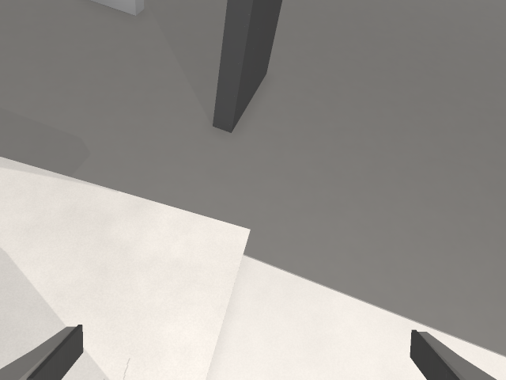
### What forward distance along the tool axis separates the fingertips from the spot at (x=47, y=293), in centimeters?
7.9 centimeters.

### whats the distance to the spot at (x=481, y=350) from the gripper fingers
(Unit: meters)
0.162 meters.

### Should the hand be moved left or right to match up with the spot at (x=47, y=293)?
Left.

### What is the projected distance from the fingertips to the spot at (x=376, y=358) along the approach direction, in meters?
0.083 meters.

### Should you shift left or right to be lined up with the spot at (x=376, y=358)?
Right.

